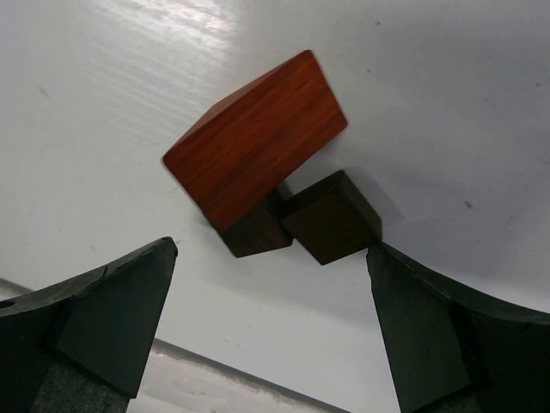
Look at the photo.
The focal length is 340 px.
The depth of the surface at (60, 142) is 15.3 centimetres.
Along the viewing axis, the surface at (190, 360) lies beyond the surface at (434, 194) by 12.3 centimetres.
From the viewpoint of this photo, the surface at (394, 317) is 11.4 centimetres away.
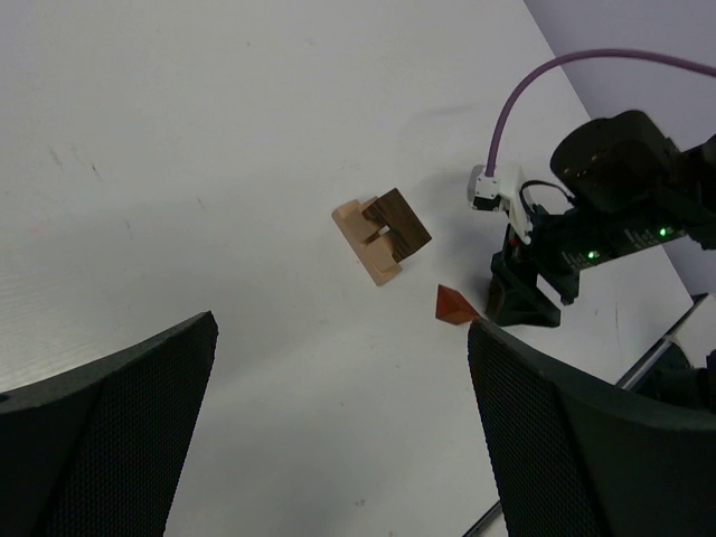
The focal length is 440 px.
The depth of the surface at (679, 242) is 78.6 centimetres.
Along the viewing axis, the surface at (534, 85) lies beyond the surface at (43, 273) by 41.6 centimetres.
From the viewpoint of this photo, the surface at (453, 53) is 65.6 centimetres away.
